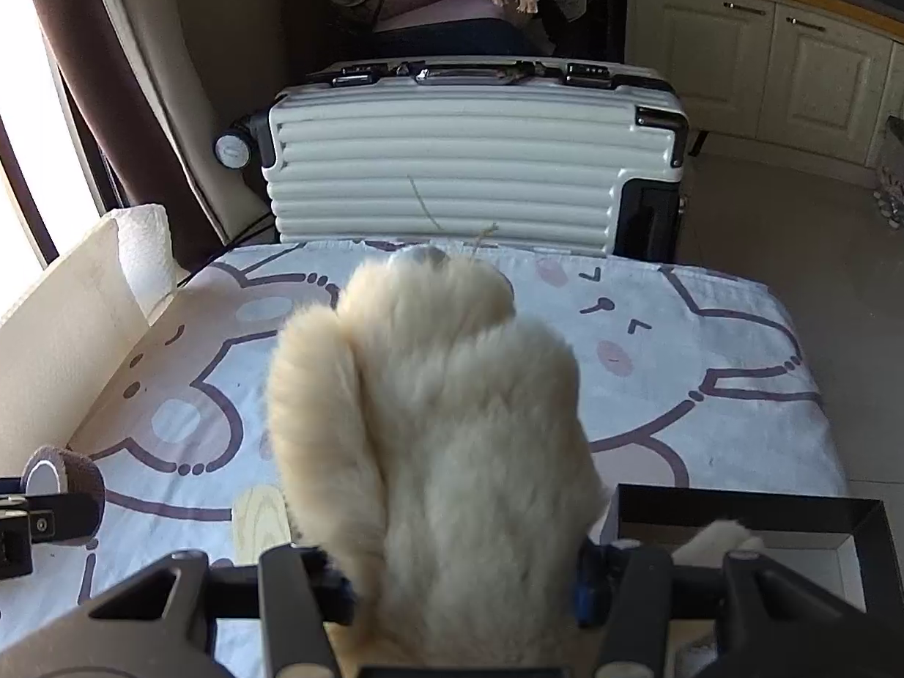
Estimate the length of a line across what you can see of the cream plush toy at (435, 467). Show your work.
True size: about 6.2 cm
Endpoints: (285, 503), (585, 433)
Size in pixels = sqrt((585 - 285)^2 + (503 - 433)^2) = 308 px
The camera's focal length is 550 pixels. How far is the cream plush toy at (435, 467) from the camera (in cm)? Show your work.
Distance from the camera = focal length * true size / size in pixels = 550 * 6.2 / 308 = 11.1 cm
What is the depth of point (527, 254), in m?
0.592
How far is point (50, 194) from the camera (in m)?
0.516
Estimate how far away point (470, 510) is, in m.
0.099
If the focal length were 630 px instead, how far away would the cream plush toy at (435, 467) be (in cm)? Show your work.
Distance from the camera = focal length * true size / size in pixels = 630 * 6.2 / 308 = 12.7 cm
